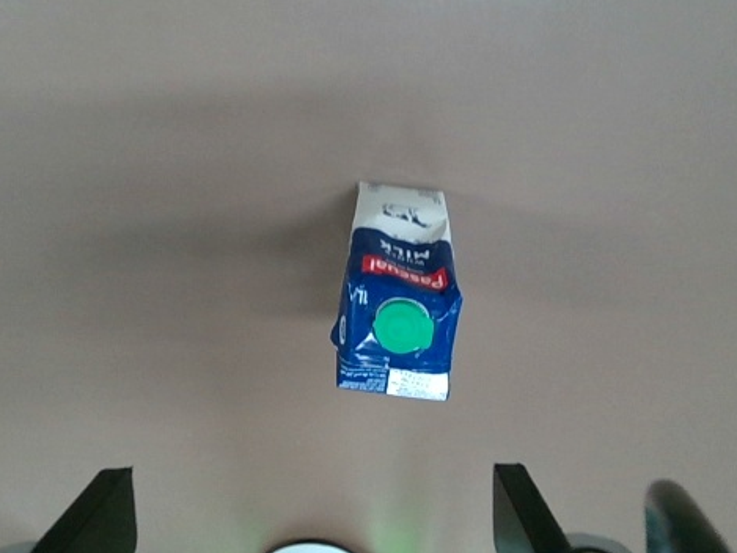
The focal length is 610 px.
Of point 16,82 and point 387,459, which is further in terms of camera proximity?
point 387,459

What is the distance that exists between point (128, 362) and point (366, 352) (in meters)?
0.337

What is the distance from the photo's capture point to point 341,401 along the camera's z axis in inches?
24.55

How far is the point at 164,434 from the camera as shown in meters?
0.641

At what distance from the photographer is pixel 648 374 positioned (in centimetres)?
61.1

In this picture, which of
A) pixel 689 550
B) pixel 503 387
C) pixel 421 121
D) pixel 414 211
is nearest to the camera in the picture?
pixel 689 550

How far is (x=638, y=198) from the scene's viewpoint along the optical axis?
1.763ft

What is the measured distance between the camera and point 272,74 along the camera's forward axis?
19.44 inches

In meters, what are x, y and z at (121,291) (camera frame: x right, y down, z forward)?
(-0.235, 0.014, 0.573)

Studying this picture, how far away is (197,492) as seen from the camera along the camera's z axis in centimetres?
67.3

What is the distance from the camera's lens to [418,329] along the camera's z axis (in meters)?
0.358

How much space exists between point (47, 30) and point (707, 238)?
0.596 metres

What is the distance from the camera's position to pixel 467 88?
1.637 ft

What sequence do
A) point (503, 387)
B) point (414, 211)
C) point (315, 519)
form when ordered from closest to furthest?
point (414, 211) → point (503, 387) → point (315, 519)

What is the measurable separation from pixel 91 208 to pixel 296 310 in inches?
8.18

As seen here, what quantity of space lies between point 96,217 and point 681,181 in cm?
52.1

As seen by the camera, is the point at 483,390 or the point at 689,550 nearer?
the point at 689,550

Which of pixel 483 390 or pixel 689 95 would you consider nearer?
pixel 689 95

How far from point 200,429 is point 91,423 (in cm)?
11.5

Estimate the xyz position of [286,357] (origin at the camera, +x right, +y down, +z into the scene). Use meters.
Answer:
(-0.081, 0.080, 0.603)

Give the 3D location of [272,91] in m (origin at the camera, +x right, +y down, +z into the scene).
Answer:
(-0.080, -0.154, 0.500)

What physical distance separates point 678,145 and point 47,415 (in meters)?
0.663

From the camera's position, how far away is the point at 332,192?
53.5 cm
